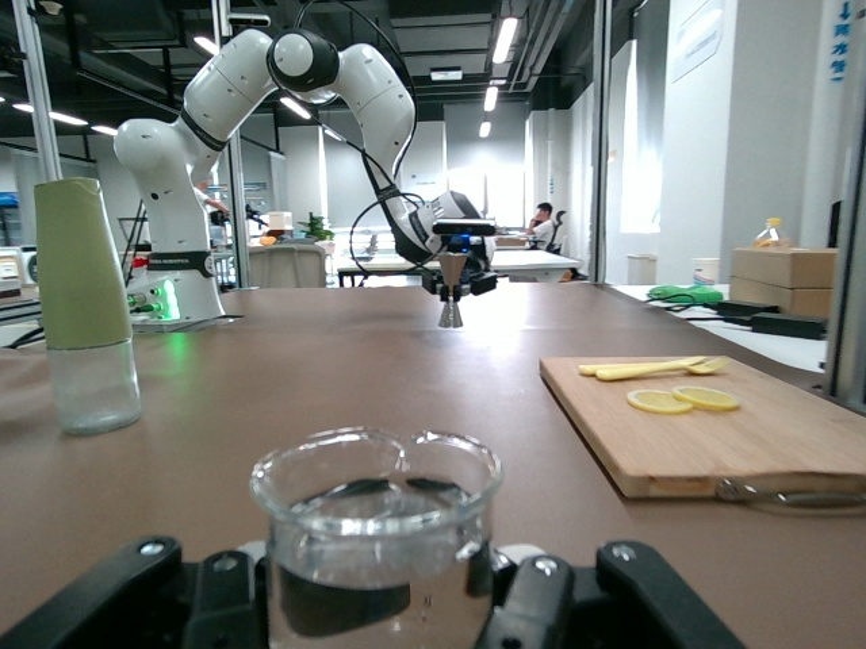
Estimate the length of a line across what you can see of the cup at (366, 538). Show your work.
Actual size ≈ 4.6 cm
Opposite edges: (269, 538), (489, 538)
Size in pixels = 489 − 269 = 220 px
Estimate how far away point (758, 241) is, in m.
1.437
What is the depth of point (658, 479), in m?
0.346
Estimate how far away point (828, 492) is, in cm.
34.0
